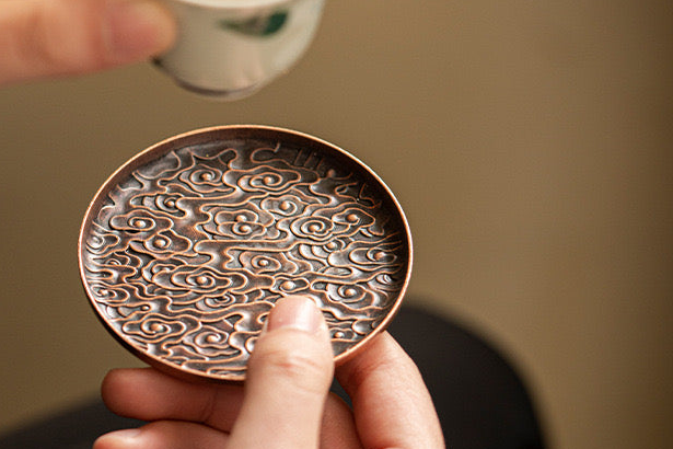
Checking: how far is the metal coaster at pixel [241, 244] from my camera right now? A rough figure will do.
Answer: approximately 40 centimeters
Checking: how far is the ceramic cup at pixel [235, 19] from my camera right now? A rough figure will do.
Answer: approximately 32 centimeters
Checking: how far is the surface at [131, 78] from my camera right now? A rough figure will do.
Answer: approximately 58 centimeters
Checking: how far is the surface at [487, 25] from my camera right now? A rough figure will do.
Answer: approximately 59 centimeters
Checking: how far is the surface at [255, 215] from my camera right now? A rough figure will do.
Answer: approximately 40 centimeters
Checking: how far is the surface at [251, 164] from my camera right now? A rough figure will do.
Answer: approximately 42 centimeters
